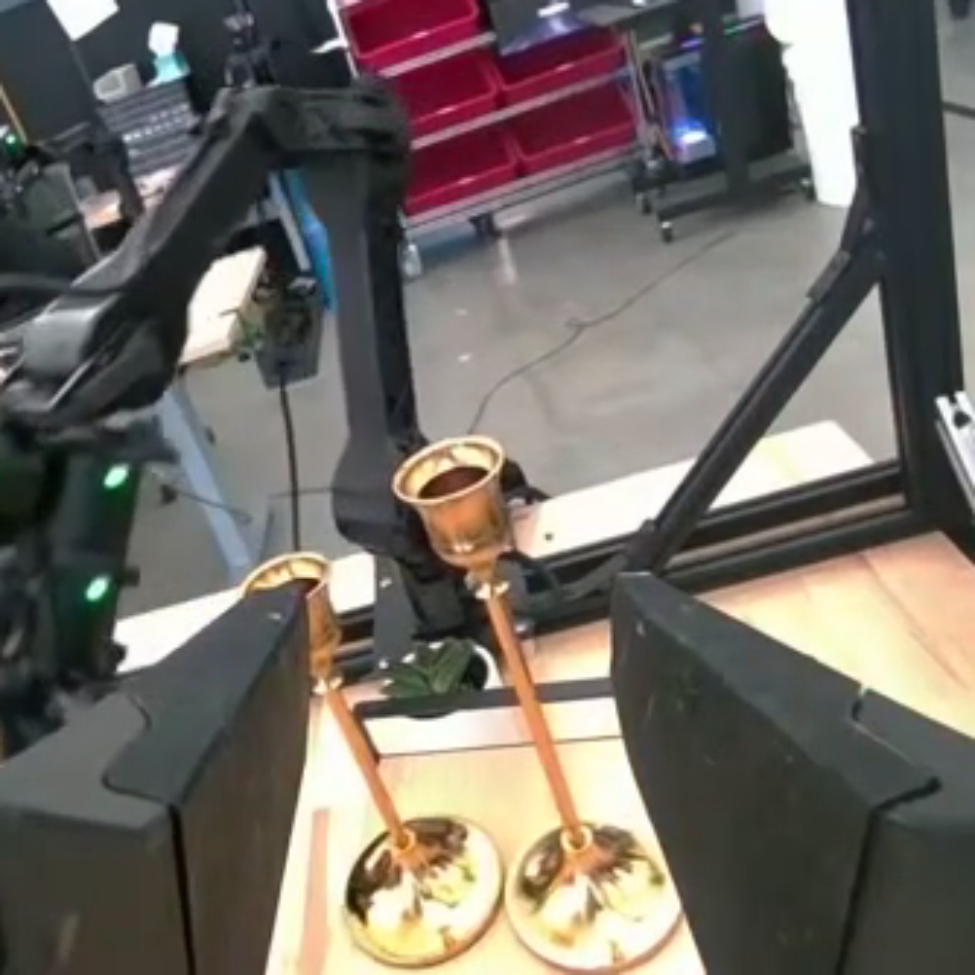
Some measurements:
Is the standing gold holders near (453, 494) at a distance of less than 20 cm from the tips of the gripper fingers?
Yes.
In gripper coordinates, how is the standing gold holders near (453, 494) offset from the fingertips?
Right: 0.9 cm / down: 4.2 cm / forward: 14.3 cm.
